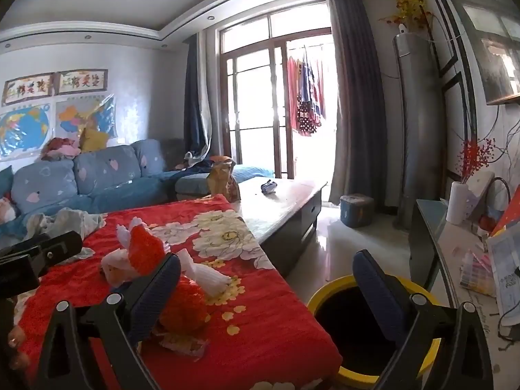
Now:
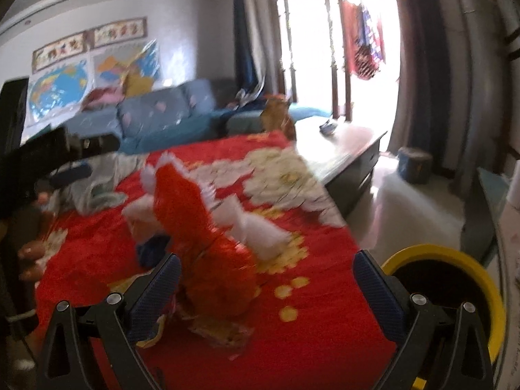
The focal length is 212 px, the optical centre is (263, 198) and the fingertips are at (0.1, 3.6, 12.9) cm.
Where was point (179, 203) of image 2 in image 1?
[149, 253]
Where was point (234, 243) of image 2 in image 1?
[188, 279]
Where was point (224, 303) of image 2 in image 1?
[185, 322]
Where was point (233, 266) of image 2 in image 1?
[189, 293]
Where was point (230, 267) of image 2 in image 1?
[188, 294]
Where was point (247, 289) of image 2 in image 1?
[200, 310]
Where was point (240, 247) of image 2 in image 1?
[192, 282]
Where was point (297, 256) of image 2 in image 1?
[236, 292]
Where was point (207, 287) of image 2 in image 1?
[173, 310]
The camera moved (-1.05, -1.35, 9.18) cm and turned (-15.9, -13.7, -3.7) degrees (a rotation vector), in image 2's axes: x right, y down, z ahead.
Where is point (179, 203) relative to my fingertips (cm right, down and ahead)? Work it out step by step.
Same point in image 1: (149, 253)
Lens distortion: too large to triangulate
Depth by eye ≈ 18.6 cm
Right of the camera ≈ -7.9 cm
Down from the camera ≈ 0.5 cm
Offset = (right, down, depth) - fingertips = (-7.9, 0.5, 18.6) - (0.1, 3.6, 12.9) = (-8.0, -3.1, 5.7) cm
Would the fingertips close on that exact spot? no
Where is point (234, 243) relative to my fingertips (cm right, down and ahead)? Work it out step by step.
Same point in image 1: (188, 279)
Lens distortion: too large to triangulate
Depth by eye ≈ 18.2 cm
Right of the camera ≈ -2.6 cm
Down from the camera ≈ 4.0 cm
Offset = (right, down, depth) - fingertips = (-2.6, 4.0, 18.2) - (0.1, 3.6, 12.9) = (-2.7, 0.4, 5.3) cm
Would the fingertips close on that exact spot? no
